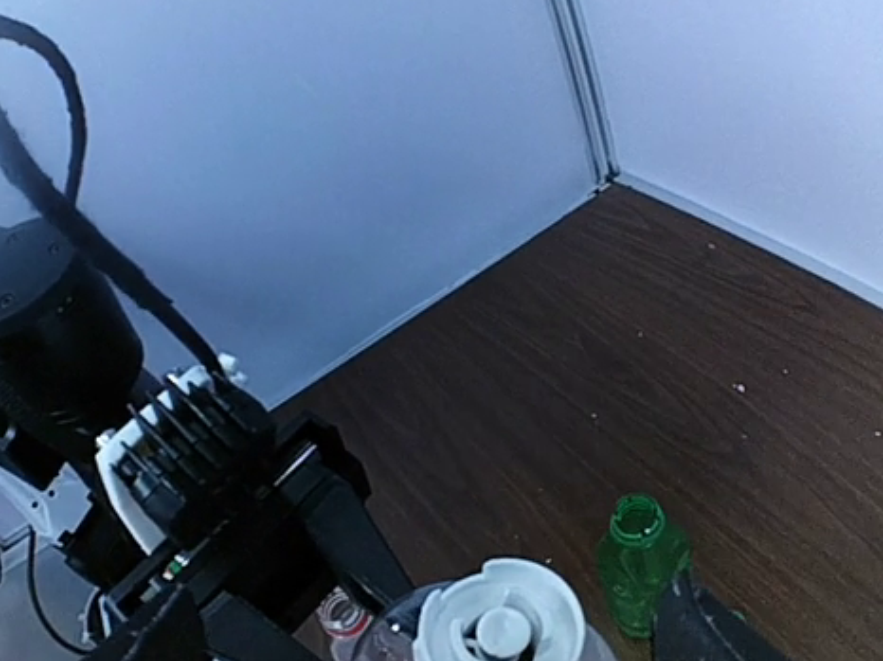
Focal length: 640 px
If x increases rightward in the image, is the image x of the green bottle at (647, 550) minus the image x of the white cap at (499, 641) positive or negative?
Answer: Positive.
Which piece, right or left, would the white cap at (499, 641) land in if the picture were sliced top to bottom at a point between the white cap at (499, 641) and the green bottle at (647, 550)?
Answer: Left.
